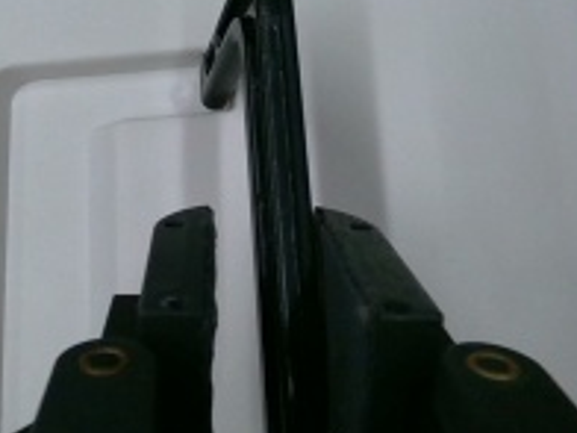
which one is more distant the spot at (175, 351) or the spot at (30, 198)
spot at (30, 198)

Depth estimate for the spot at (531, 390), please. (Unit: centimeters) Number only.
6.7

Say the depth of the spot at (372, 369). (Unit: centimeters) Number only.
7.3

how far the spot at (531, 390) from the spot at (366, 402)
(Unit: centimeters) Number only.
1.7

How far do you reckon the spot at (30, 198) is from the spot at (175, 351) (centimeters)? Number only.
8.9

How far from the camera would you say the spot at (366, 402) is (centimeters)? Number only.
7.4

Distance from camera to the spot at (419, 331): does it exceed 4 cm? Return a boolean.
True

